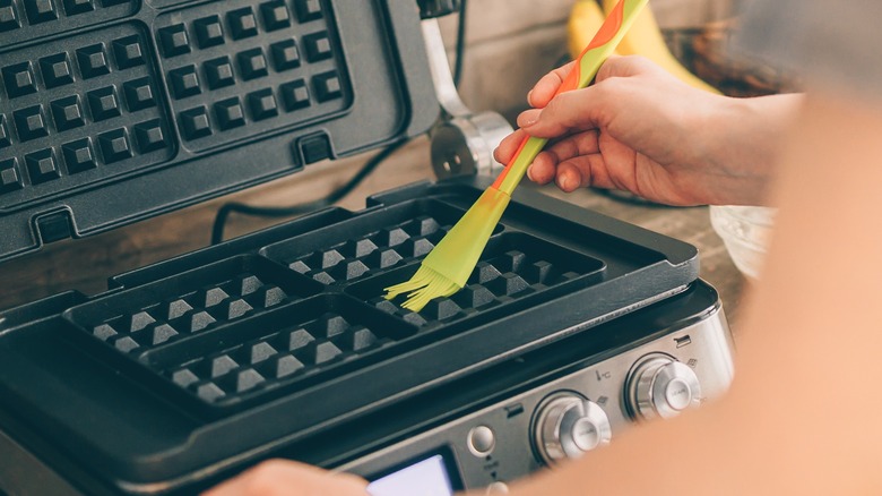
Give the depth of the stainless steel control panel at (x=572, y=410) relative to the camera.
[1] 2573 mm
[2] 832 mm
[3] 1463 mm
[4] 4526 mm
[2]
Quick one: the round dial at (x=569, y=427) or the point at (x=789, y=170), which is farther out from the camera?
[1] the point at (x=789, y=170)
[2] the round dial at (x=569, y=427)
[2]
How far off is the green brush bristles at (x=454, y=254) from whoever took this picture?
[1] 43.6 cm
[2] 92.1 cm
[2]
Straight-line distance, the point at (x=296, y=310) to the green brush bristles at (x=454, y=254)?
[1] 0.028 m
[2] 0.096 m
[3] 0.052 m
[2]
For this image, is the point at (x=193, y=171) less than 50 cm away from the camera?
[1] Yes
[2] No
[2]
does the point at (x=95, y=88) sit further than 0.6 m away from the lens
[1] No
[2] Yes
[2]
